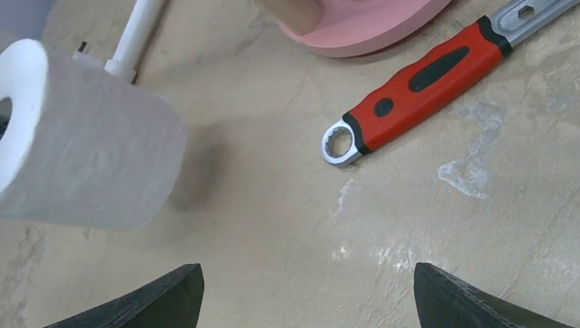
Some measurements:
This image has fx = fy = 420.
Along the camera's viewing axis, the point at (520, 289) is 8.1 inches out.
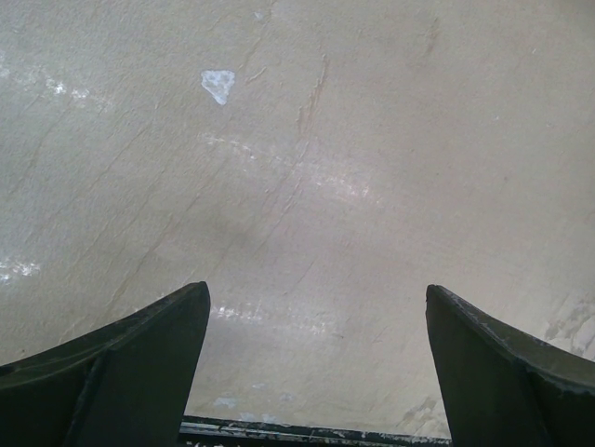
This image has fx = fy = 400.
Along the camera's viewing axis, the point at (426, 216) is 10.4 inches out.
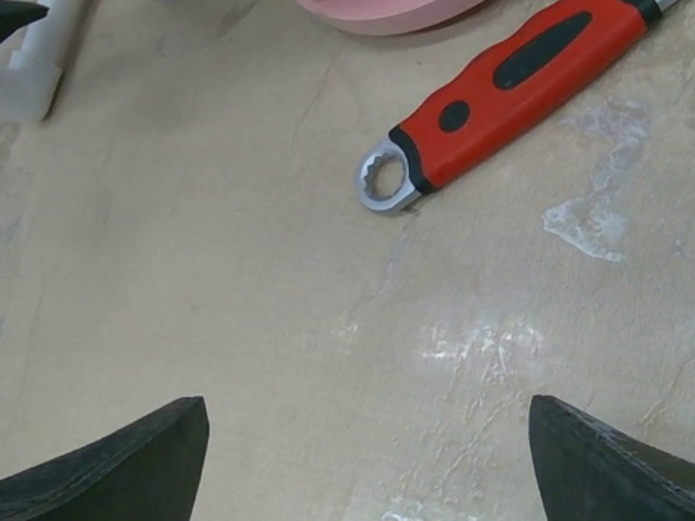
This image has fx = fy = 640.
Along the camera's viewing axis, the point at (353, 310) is 11.1 inches out.
